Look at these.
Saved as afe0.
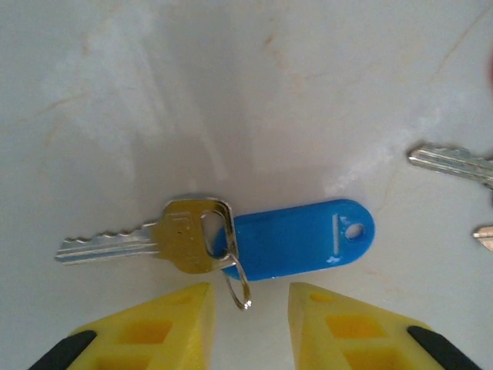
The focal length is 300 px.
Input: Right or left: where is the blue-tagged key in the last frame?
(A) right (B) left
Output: A
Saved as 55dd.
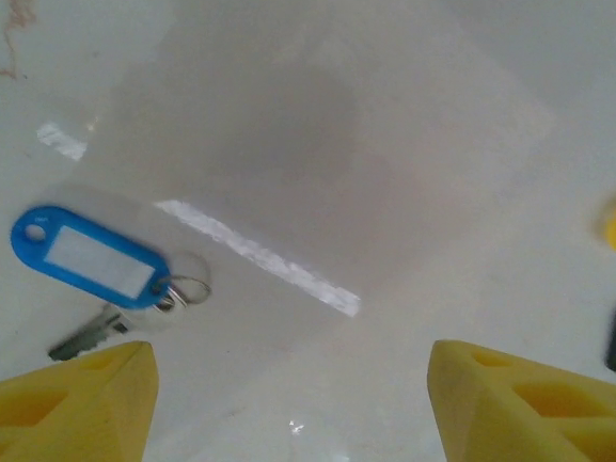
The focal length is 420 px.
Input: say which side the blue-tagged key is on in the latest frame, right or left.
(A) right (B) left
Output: B
